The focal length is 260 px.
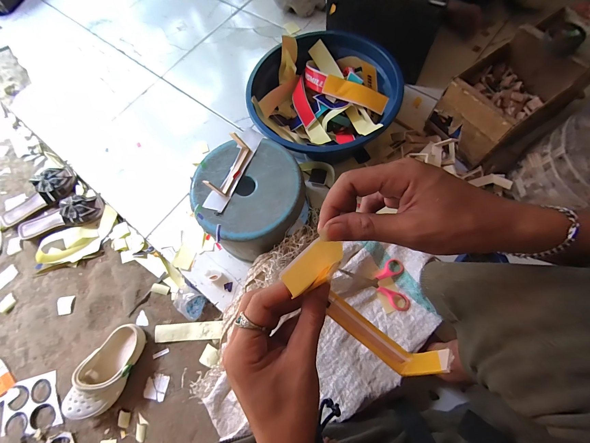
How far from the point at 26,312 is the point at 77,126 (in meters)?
0.567

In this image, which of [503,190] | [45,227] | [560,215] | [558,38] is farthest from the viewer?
[45,227]

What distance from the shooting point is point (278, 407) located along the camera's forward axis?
7.27 inches

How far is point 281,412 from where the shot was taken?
0.184 metres

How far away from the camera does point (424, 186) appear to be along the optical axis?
18.4 centimetres

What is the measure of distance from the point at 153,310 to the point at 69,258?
1.038 ft

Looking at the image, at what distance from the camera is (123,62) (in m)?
0.879

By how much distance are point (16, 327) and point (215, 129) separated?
0.792 meters

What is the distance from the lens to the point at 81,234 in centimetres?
80.0

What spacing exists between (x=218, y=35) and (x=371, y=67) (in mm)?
583

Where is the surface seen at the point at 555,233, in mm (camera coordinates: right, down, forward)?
(180, 8, 179)

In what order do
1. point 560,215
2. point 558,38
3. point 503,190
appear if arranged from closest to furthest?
point 560,215 < point 558,38 < point 503,190

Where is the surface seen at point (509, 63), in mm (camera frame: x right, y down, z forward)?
(462, -341, 559)

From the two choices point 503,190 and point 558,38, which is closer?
point 558,38

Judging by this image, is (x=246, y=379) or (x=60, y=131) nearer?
(x=246, y=379)

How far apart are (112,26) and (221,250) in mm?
966

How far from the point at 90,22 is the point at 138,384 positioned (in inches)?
49.17

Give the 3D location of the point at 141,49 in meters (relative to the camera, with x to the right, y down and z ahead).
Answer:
(-0.528, -0.592, 0.892)

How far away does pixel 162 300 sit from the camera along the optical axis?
0.728 m

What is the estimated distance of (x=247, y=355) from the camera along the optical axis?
0.630 ft

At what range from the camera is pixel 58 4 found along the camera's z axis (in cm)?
103.5

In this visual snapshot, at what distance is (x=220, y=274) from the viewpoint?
62.3 cm

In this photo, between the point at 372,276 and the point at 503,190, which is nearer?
the point at 372,276
